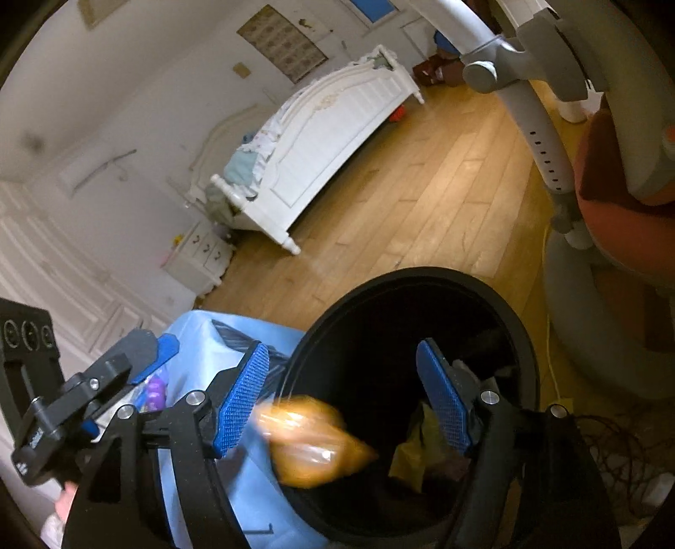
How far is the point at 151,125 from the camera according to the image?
2.280 meters

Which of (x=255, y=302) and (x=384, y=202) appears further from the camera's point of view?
(x=255, y=302)

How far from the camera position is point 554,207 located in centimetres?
34.9

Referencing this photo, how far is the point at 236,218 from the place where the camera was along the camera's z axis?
2.012 metres

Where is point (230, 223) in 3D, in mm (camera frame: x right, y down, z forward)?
(-1101, -590, 2443)

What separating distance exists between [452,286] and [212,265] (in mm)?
2671

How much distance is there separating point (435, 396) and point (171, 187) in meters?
3.594

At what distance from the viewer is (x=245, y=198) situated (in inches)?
53.39

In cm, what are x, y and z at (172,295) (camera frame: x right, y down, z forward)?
(-178.8, 14.9, 238.5)

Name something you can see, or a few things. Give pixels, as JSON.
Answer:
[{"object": "orange wrapper", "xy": [312, 447]}]

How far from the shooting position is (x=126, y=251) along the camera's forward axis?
2.061 m

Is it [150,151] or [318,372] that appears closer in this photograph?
[318,372]

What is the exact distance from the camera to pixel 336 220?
59.87 inches

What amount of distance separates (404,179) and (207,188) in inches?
100.75

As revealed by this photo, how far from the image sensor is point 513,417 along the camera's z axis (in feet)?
0.203

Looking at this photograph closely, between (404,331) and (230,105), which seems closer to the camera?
(404,331)

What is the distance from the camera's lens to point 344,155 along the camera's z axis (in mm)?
1672

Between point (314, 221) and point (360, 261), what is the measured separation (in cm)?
73.1
